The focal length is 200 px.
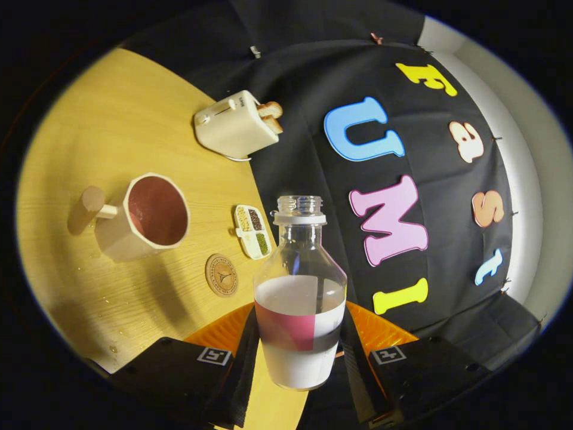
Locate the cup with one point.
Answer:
(146, 218)

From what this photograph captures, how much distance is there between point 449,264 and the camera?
0.653 meters

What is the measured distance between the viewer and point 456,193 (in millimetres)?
628

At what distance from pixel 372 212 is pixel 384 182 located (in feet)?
0.476

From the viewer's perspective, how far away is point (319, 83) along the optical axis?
698mm

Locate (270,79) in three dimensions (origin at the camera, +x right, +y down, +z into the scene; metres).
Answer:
(-0.101, -0.767, 0.738)

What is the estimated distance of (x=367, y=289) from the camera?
2.394 ft

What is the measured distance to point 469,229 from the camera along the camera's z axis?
2.046ft

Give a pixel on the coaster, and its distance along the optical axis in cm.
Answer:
[221,276], 29.7 cm

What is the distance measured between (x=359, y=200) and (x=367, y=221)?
0.316 feet

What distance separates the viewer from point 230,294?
294 millimetres

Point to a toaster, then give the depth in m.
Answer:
(237, 125), 0.389 m

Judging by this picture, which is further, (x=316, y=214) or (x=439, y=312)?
(x=439, y=312)

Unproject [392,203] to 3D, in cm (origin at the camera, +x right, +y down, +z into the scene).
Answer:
(41.3, -5.4, 68.8)

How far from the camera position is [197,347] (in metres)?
0.062

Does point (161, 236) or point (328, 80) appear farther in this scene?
point (328, 80)

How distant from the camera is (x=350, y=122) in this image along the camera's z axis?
2.268 ft

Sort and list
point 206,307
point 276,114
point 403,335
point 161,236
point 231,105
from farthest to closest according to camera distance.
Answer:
point 276,114
point 231,105
point 206,307
point 161,236
point 403,335

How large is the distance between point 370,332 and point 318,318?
3.1 cm

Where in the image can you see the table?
(108, 131)

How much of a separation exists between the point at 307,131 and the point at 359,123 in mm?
216

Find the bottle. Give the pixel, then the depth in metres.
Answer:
[299,298], 0.090 metres
